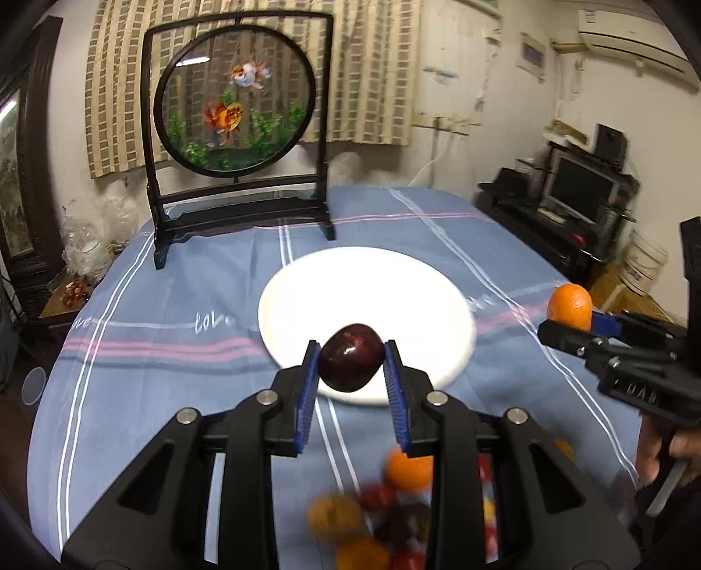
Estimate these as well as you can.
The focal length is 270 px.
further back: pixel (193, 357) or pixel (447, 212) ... pixel (447, 212)
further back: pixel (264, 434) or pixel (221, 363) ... pixel (221, 363)
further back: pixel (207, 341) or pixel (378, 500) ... pixel (207, 341)
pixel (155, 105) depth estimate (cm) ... 30.5
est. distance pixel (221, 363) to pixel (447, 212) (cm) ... 57.9
